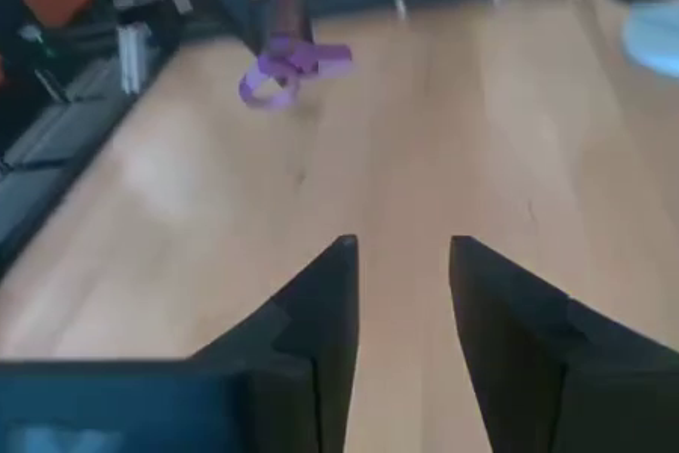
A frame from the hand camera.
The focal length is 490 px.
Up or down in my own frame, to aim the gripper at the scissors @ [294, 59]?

up

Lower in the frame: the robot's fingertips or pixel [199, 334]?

pixel [199, 334]

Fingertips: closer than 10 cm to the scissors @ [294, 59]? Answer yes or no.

no

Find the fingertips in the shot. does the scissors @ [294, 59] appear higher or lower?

higher

